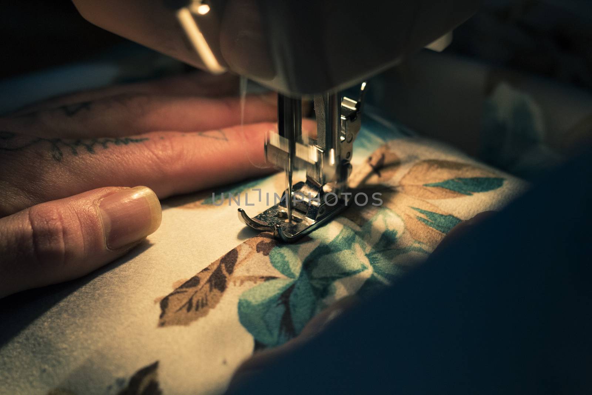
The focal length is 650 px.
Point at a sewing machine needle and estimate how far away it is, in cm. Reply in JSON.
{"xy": [292, 137], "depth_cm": 16.8}
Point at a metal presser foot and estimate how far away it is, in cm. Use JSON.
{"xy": [315, 161], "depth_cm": 16.8}
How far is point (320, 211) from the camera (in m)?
0.179
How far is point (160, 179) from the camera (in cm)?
19.1
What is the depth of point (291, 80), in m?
0.138
